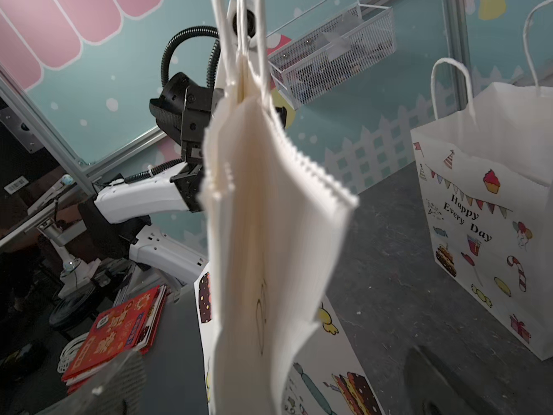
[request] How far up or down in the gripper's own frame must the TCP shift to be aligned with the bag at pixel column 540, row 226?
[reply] down 4.4 cm
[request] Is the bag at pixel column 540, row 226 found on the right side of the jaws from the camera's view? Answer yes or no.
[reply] yes
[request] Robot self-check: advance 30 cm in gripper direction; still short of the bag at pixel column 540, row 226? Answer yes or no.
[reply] no
